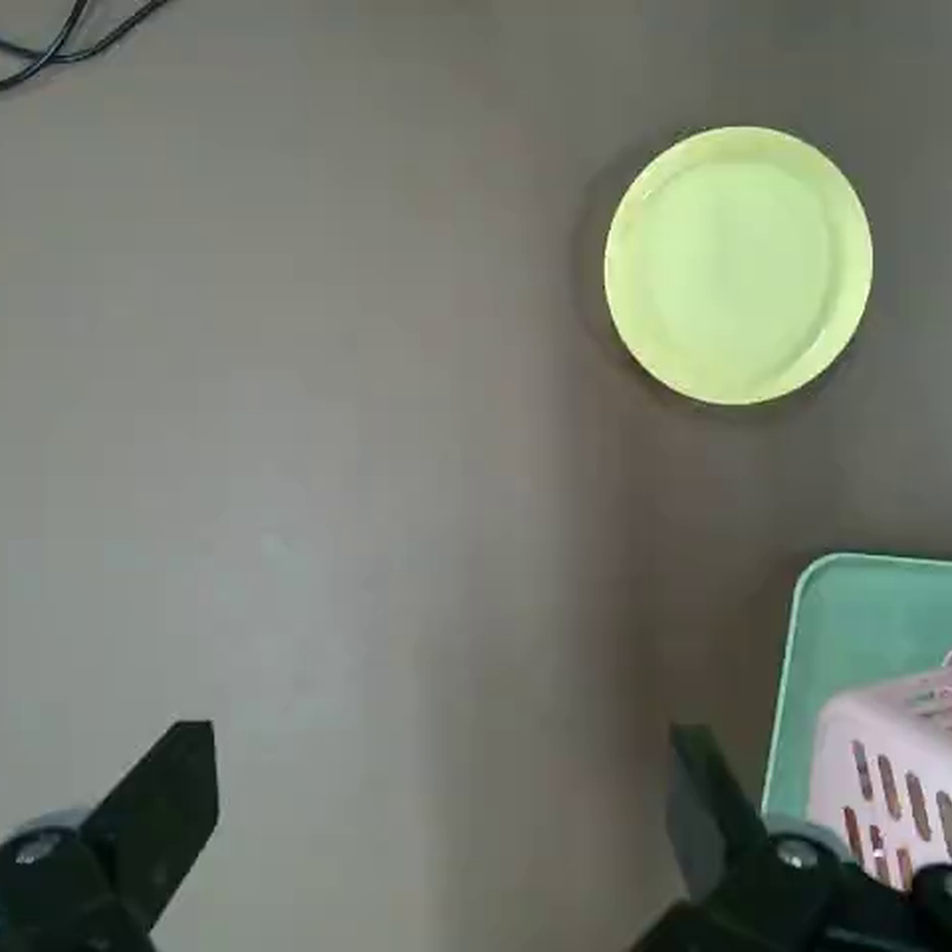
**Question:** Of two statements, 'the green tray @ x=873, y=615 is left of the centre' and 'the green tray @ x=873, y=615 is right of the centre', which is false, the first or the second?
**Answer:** the first

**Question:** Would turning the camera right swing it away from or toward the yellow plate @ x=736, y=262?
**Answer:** toward

